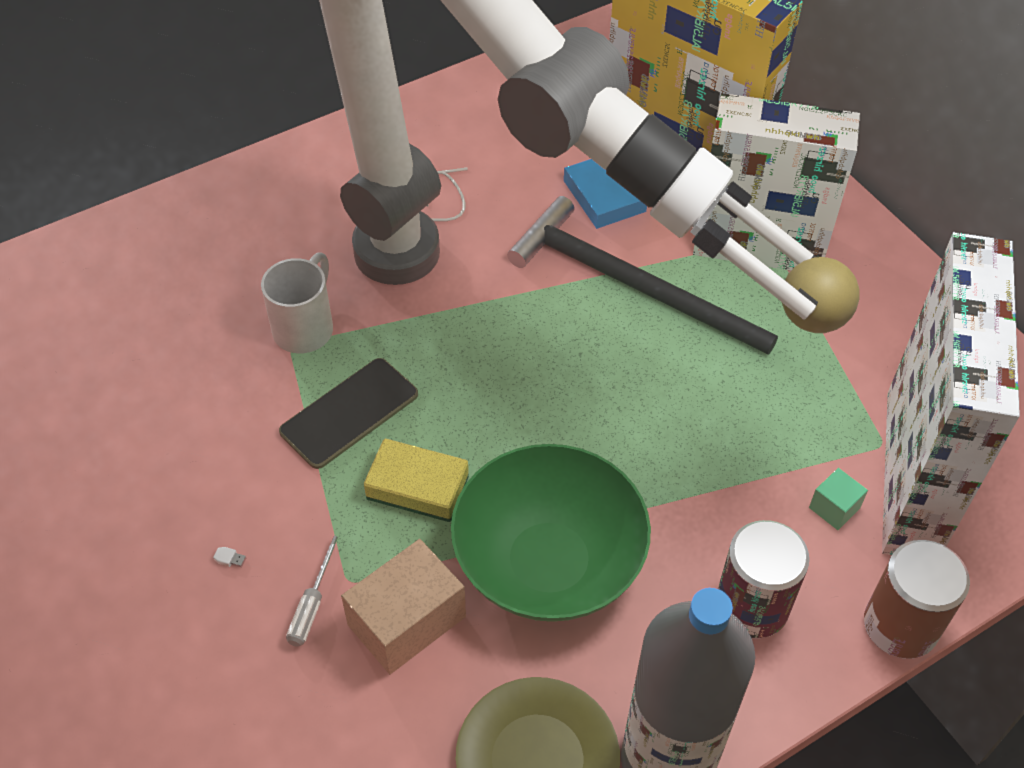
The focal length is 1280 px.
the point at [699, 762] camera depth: 3.5 ft
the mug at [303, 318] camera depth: 4.7 ft
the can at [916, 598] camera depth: 3.8 ft
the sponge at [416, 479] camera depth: 4.4 ft
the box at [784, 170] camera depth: 4.7 ft
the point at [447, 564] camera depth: 4.3 ft
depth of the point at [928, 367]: 4.1 ft
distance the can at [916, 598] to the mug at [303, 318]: 2.3 ft
